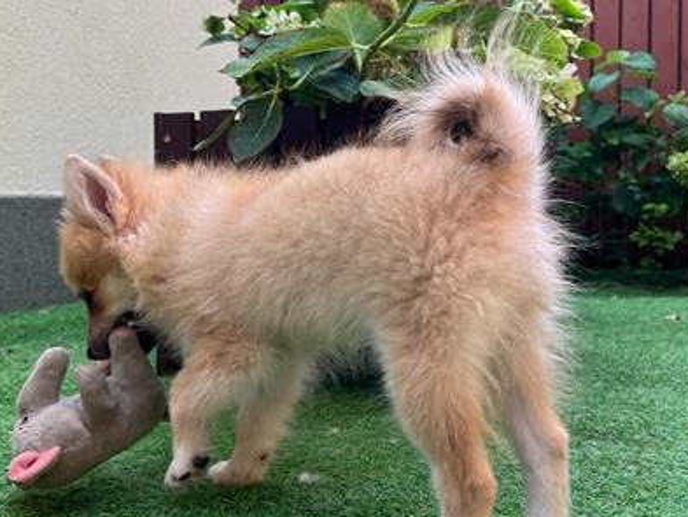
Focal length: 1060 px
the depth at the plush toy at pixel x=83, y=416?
Relative to the camera, the plush toy at pixel x=83, y=416 sits at a depth of 777 mm.
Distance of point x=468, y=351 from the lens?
In this image, the depth of point x=468, y=351 is roughly 637 mm.
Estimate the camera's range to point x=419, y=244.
The camera is separated from point x=419, y=244 by 653 mm.
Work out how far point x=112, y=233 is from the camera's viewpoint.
The range from the camera to point x=112, y=233 is 917 mm.
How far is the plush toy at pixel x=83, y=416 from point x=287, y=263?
A string stretched from the plush toy at pixel x=83, y=416 to point x=287, y=263 would measure 191 mm.
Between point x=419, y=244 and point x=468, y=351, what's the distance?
A string stretched from point x=419, y=244 to point x=468, y=351 would measure 72 mm.
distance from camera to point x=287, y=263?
Point x=287, y=263 has a depth from the camera of 741 mm.
